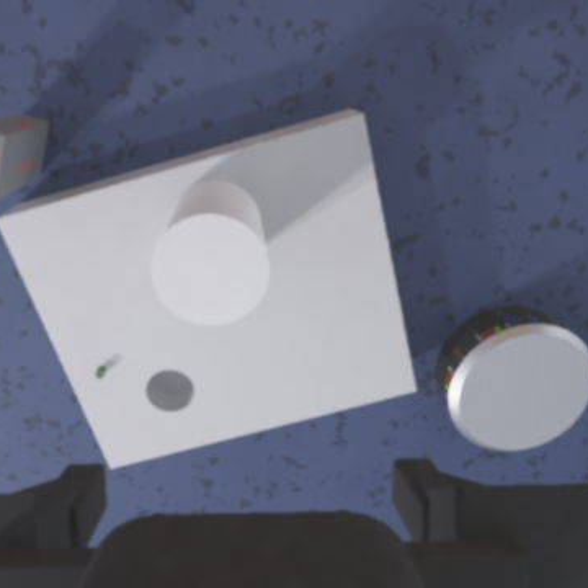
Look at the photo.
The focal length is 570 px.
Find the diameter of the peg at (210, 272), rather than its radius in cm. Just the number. 4.6
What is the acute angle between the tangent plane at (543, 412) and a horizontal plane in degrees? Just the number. 0
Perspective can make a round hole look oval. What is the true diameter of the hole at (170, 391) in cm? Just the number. 2.7
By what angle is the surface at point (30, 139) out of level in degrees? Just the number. 90
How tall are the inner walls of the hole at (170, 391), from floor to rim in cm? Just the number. 1.9
